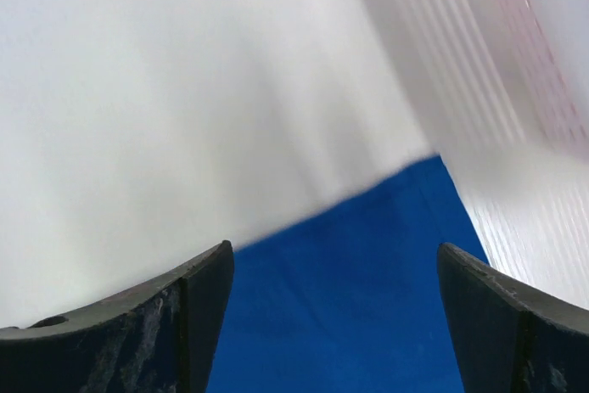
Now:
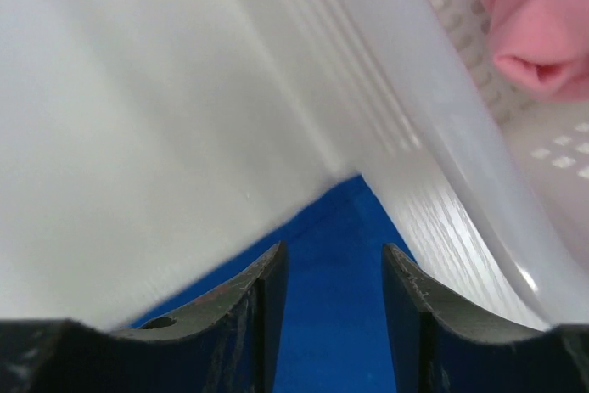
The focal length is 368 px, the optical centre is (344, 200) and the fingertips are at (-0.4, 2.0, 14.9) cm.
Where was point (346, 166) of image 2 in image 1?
[424, 148]
